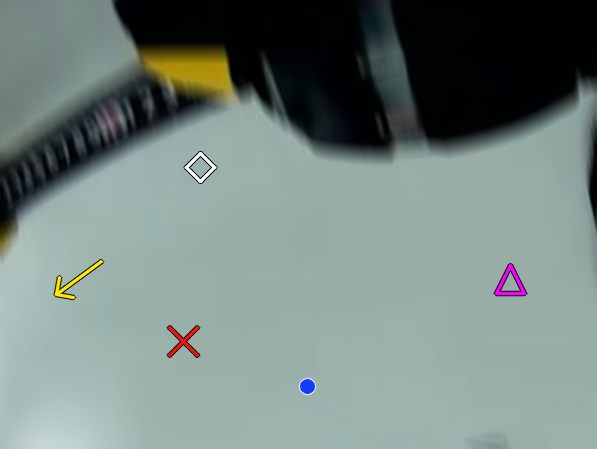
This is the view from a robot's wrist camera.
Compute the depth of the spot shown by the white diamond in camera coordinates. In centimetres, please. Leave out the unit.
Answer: 18.8
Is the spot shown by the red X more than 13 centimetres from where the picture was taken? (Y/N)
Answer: Y.
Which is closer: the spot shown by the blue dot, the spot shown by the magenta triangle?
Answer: spot shown by the magenta triangle
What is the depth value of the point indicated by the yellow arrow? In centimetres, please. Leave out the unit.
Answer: 24.8
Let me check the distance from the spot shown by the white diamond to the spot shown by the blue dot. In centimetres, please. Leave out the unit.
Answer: 15.3
